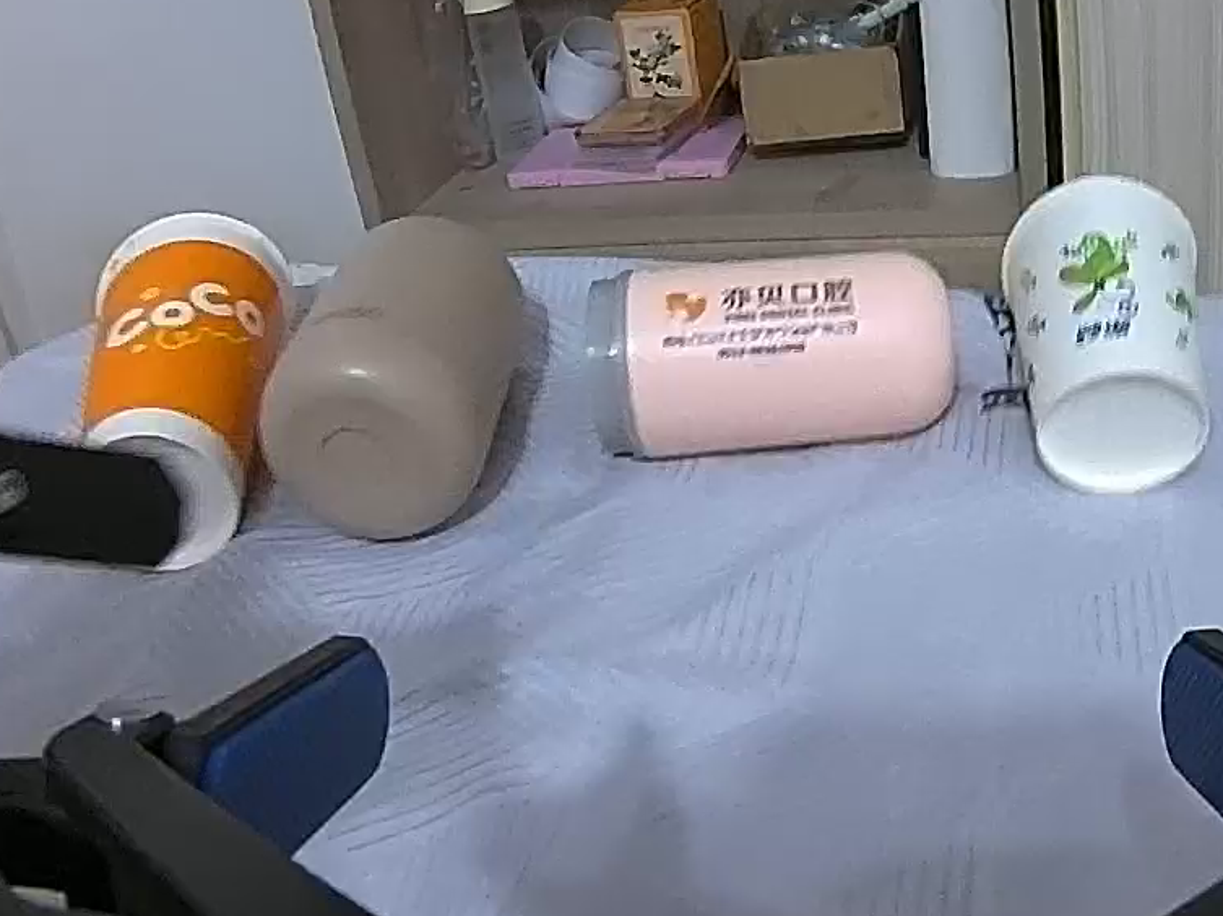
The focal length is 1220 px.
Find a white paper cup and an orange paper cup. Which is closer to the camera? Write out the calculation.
White paper cup: at (1103, 250), depth: about 36.0 cm
Orange paper cup: at (192, 294), depth: about 41.1 cm
Compare the depths: 36.0 < 41.1
Closer to the camera: white paper cup
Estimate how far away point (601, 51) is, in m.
1.001
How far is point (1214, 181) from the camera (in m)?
0.648
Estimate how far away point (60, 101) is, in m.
1.274
